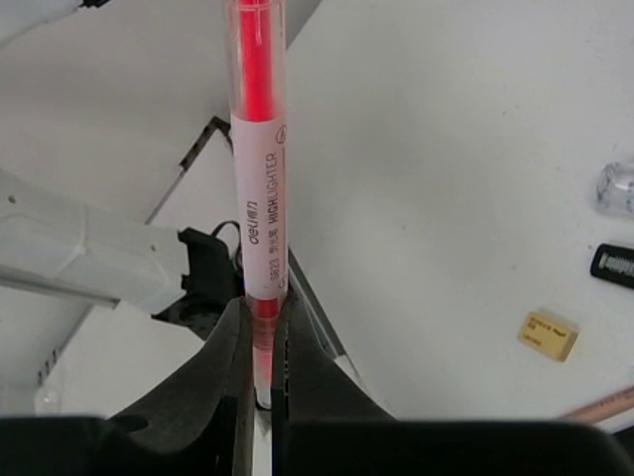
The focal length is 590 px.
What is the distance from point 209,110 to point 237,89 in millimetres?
728

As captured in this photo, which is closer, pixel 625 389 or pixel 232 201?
pixel 625 389

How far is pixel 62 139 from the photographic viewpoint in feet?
2.429

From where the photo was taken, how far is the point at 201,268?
0.519 m

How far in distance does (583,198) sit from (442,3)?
0.834ft

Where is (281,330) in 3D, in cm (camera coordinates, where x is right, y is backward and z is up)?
(-0.7, -11.7, -1.8)

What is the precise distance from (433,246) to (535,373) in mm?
136

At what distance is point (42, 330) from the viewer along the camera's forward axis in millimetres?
982

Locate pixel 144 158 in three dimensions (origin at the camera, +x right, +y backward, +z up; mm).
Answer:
(-243, -808, 111)

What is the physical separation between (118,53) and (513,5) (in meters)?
0.451

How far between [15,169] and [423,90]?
1.739 ft

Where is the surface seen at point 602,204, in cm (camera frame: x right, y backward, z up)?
(19.1, -39.8, 2.2)

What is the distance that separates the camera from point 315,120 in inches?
25.98

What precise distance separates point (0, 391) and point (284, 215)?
1068 mm

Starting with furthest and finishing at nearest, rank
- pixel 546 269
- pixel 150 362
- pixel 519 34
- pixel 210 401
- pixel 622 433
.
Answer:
pixel 150 362 > pixel 519 34 > pixel 546 269 > pixel 622 433 > pixel 210 401

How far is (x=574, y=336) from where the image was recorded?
39.9 cm

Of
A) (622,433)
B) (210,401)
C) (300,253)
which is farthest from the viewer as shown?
(300,253)

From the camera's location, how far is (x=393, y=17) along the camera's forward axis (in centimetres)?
60.9

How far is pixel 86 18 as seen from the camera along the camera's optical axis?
0.651m

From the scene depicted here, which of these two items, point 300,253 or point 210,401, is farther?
point 300,253

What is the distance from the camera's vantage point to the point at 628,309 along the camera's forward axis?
1.259ft

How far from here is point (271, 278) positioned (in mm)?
127

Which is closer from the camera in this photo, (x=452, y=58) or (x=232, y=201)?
(x=452, y=58)
